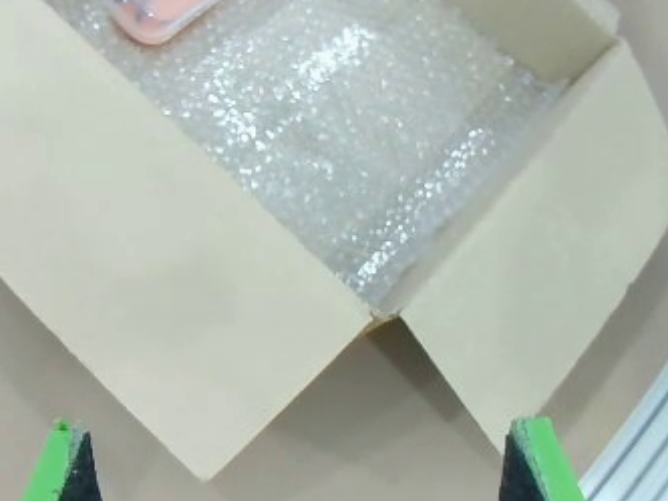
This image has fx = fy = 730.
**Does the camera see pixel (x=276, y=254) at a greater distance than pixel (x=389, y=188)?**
no

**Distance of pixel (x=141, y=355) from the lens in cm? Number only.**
37.1

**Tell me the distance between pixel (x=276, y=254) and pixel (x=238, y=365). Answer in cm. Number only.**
6.0

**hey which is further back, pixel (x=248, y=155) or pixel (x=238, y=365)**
pixel (x=248, y=155)

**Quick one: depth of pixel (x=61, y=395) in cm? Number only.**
41.3

